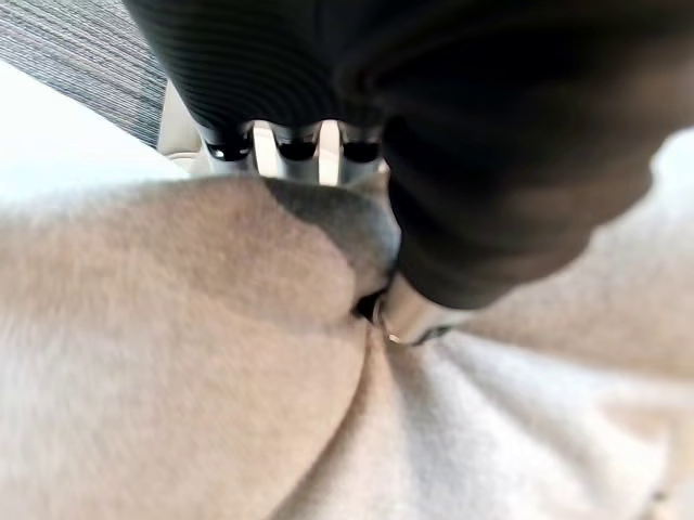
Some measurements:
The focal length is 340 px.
Does the gap between the lens and the spot at pixel (416, 229) exceed 8.9 centimeters? Yes or no? no
Given 14 centimeters, is the spot at pixel (111, 499) nearer the camera than that? Yes or no? yes
Which is nearer in depth, the spot at pixel (374, 171) or the spot at pixel (106, 471)? spot at pixel (106, 471)
